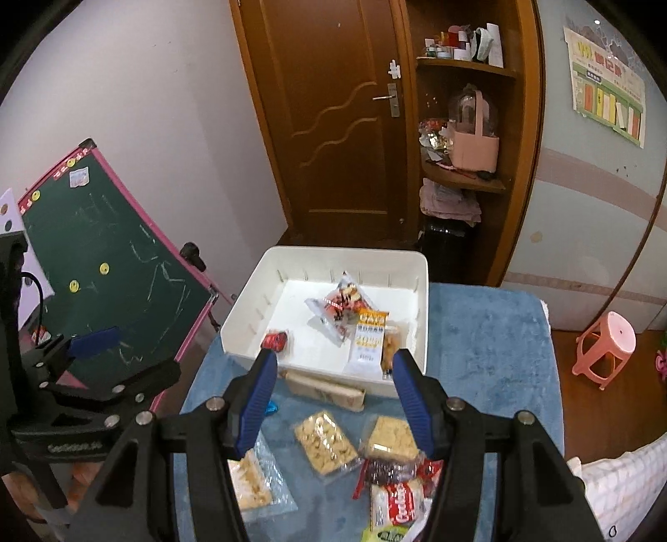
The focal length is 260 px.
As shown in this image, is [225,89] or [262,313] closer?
[262,313]

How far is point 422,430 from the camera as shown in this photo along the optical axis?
0.073 m

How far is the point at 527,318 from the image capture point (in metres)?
0.394

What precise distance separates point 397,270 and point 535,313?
31.1 cm

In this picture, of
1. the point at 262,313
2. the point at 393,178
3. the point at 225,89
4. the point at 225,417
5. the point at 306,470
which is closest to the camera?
the point at 225,417

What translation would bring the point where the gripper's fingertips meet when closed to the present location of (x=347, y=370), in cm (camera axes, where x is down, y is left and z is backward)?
(7.6, -1.7, -20.6)

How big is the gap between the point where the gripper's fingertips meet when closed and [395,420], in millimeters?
249

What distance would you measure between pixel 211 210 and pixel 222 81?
71.5cm

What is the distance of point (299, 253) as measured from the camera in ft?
1.666

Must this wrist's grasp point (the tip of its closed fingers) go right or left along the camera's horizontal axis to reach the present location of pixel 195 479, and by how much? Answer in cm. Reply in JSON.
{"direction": "left", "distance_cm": 3.5}

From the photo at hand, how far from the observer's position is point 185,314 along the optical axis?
2.220 ft

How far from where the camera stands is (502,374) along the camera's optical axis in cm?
33.9

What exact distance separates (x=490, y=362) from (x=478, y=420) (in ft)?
1.231

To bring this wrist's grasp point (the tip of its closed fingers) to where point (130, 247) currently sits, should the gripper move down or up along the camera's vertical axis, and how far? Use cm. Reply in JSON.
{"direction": "up", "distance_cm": 14.7}

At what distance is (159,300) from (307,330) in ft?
1.557

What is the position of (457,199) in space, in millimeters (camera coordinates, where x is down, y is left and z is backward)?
(-413, -580, -1046)

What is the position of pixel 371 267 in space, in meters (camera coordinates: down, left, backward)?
(-0.037, -0.072, -0.488)

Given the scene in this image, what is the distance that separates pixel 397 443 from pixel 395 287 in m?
0.305

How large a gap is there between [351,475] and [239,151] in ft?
4.760

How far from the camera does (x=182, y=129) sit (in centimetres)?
79.0

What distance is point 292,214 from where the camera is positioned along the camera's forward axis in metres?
1.778

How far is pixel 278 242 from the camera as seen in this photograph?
1747 millimetres

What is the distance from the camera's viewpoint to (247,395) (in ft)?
0.266

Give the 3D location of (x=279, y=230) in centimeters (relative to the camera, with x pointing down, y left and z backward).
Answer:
(-39.5, 38.4, -173.4)

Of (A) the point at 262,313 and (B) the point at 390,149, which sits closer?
(A) the point at 262,313

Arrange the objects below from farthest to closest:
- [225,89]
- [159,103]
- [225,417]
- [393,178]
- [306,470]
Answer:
[393,178]
[225,89]
[159,103]
[306,470]
[225,417]
